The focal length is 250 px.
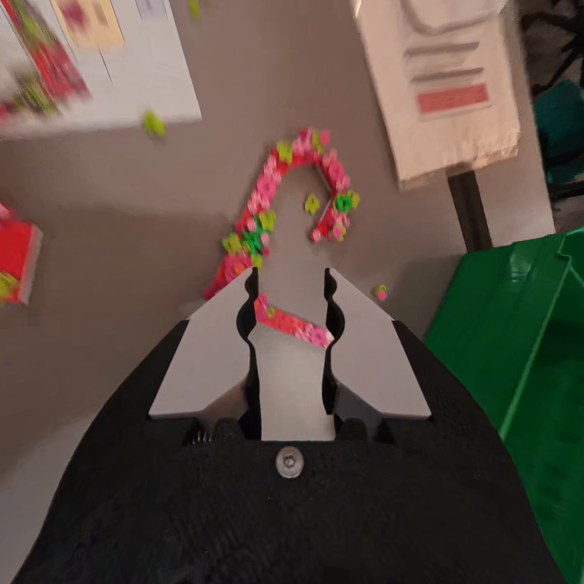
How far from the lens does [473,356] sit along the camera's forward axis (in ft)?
0.746

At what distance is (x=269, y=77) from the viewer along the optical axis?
206 mm

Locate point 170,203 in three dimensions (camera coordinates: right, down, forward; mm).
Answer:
(-93, -68, 187)

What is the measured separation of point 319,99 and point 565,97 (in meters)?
2.107

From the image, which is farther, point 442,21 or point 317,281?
point 442,21

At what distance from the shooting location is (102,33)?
0.162m

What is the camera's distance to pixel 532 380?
1.102 ft

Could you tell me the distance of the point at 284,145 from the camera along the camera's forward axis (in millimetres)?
201

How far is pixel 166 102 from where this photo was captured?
181 mm

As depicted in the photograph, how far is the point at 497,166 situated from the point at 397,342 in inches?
14.68

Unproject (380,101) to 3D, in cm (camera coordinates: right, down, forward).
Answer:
(8.8, -19.0, 24.4)

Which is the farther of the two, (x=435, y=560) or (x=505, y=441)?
(x=505, y=441)

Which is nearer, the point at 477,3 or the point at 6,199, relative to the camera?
the point at 6,199

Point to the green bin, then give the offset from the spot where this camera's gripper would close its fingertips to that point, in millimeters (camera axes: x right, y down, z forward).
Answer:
(512, 331), offset (188, 48, 56)

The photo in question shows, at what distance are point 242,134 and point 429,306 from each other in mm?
265

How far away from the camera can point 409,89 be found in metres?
0.256

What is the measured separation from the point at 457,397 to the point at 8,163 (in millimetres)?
263

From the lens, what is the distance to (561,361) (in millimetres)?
320
